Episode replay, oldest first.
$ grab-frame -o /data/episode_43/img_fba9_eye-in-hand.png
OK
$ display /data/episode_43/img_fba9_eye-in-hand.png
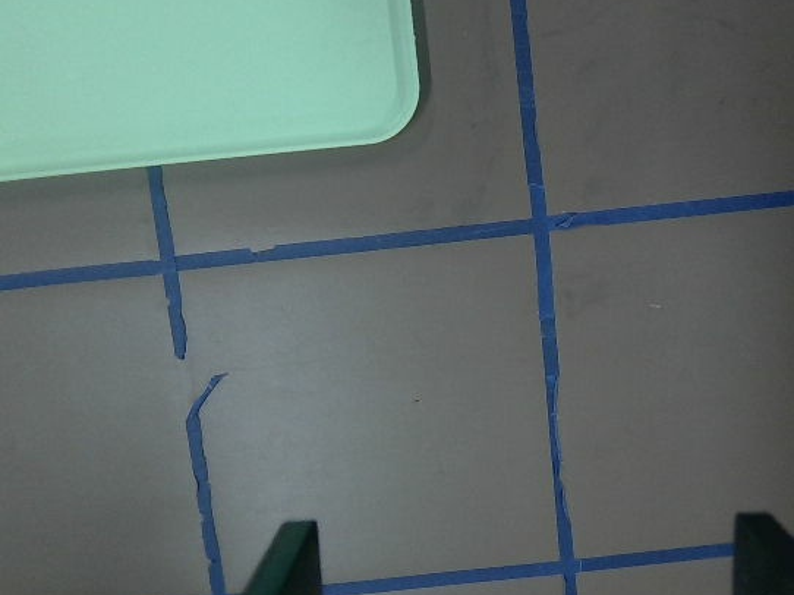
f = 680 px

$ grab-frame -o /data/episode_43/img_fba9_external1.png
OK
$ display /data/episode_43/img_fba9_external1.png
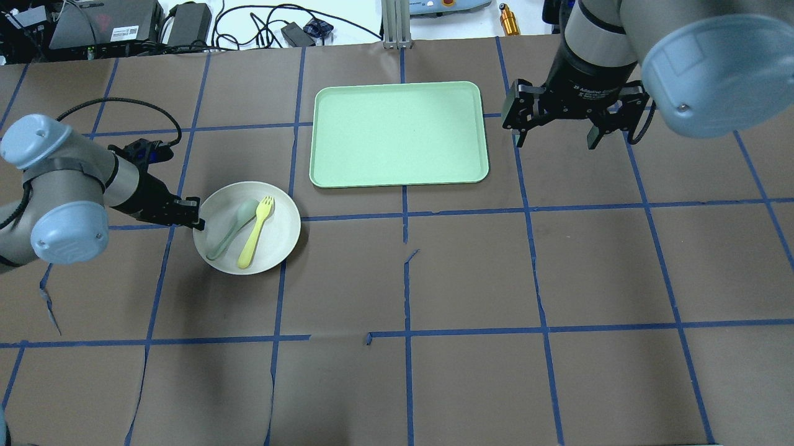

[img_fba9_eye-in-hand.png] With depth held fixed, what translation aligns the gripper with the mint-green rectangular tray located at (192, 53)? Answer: left by 18.8 cm, then up by 17.6 cm
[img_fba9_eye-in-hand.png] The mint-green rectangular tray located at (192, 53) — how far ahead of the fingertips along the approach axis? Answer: 28.1 cm
